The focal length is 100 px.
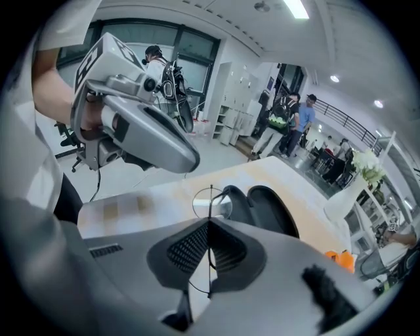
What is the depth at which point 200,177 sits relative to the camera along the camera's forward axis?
259 millimetres

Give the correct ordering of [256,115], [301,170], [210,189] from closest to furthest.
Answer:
[210,189] < [301,170] < [256,115]

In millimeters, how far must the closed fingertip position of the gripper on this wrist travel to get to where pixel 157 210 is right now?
114

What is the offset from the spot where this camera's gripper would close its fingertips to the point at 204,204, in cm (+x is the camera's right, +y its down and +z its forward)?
(-0.8, 2.2, 9.4)

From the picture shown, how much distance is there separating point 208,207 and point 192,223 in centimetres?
11.2

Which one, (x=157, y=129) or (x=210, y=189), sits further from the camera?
(x=210, y=189)

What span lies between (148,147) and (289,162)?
9.226ft

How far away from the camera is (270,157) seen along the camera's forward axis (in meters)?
0.500

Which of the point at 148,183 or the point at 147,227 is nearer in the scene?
the point at 147,227

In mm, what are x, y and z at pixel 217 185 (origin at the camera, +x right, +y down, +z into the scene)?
(16, 43, 253)

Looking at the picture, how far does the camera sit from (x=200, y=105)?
224.7 cm

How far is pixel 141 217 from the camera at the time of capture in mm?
147

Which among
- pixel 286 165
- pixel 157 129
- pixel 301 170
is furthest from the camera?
pixel 301 170

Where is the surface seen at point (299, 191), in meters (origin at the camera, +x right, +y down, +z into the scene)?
(0.354, 0.094, 0.314)

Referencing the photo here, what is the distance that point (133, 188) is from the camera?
3.403 feet

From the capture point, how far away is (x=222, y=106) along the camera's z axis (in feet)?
6.465

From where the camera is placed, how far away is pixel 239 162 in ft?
6.689

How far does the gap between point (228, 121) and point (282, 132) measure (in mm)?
1182

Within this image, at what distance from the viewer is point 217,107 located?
6.345 ft

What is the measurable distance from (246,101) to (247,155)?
1.346m

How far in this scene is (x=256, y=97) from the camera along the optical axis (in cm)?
229.6

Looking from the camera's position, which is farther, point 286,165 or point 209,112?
point 209,112

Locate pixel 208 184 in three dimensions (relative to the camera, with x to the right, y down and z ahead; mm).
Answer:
(-6, 41, 248)

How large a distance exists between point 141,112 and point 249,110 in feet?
9.308

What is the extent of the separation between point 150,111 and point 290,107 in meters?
1.994

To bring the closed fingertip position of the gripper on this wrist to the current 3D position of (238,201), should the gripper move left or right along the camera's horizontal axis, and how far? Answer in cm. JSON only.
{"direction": "right", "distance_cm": 6.9}

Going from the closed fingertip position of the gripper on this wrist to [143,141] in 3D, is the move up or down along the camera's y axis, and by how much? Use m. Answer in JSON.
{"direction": "up", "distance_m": 0.075}
